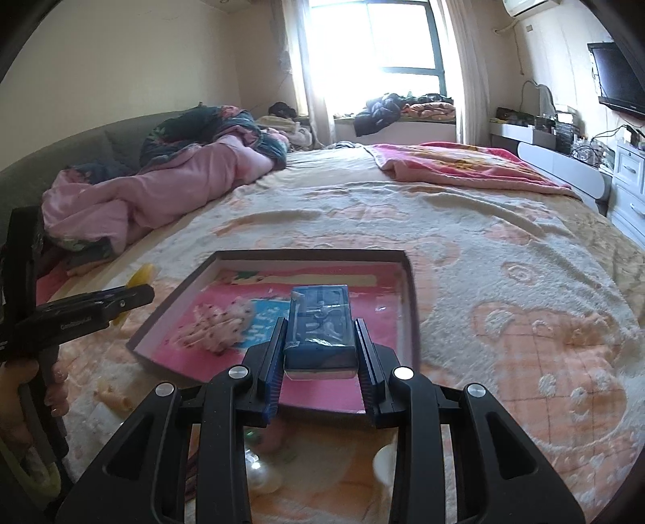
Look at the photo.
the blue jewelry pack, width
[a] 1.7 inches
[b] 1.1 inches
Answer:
[b] 1.1 inches
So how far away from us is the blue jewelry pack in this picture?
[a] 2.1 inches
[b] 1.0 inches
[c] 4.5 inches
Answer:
[c] 4.5 inches
